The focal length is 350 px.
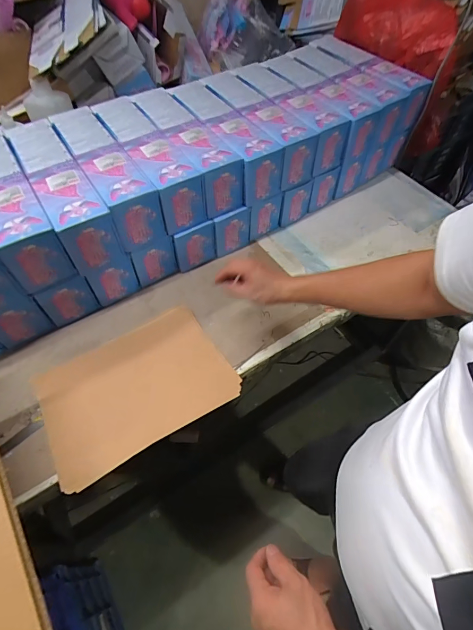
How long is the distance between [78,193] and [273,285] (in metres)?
0.36

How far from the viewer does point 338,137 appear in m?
0.72

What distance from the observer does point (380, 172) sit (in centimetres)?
94.8

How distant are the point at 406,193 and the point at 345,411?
0.81m

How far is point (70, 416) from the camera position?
592 mm

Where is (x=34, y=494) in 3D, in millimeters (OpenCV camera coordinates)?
(-292, 260, 518)

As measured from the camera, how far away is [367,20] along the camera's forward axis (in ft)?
2.94

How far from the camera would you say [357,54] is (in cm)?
88.9

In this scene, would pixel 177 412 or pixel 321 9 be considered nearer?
pixel 177 412

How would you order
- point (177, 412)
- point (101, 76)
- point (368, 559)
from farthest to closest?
point (101, 76) > point (177, 412) > point (368, 559)

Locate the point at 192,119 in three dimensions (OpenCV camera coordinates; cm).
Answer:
(-9.1, -40.8, 71.3)

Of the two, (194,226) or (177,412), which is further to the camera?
(194,226)

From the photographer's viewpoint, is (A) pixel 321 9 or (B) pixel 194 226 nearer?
(B) pixel 194 226

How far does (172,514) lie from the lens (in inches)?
42.57

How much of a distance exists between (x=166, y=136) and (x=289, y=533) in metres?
1.15

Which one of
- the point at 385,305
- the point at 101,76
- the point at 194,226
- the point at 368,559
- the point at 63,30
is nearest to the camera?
the point at 368,559

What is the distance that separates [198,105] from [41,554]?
1114mm

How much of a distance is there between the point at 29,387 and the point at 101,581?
749 mm

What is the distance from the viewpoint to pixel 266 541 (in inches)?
42.97

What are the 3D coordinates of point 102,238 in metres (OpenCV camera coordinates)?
(-0.223, -0.128, 0.579)

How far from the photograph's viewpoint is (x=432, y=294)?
42.1cm

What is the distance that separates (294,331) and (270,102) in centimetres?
51.5

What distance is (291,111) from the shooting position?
730 mm
